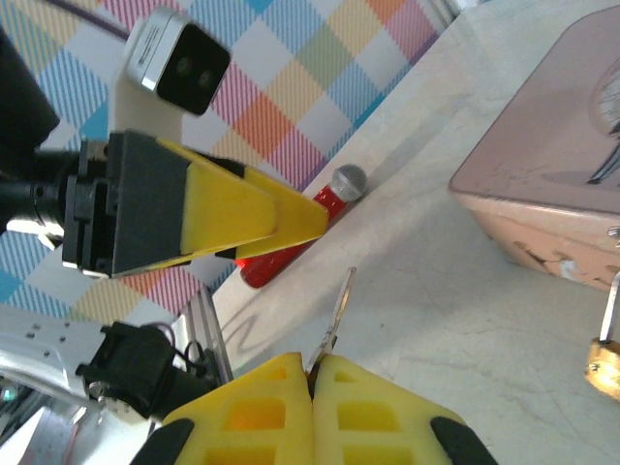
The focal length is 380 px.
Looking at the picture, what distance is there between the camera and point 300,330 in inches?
17.25

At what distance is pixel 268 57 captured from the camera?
678 mm

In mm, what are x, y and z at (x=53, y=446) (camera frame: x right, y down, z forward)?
(-444, 375, 666)

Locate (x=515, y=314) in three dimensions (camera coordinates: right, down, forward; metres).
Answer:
(0.150, 0.057, 0.270)

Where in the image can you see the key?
(339, 310)

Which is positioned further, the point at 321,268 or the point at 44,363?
the point at 321,268

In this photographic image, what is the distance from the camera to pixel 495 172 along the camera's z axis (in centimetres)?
24.8

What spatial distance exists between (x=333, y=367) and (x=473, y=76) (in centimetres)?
55.3

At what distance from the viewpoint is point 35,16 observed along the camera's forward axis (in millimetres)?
550

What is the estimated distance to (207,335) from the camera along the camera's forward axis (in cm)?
59.3

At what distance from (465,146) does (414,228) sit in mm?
118

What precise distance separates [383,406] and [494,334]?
23.9 cm

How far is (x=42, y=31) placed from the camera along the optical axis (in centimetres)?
55.7

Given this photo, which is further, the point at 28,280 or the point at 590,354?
the point at 28,280

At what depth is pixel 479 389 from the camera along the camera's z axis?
255 mm

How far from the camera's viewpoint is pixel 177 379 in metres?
0.432

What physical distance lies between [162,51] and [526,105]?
9.52 inches

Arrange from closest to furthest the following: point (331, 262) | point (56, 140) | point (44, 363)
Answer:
1. point (44, 363)
2. point (331, 262)
3. point (56, 140)
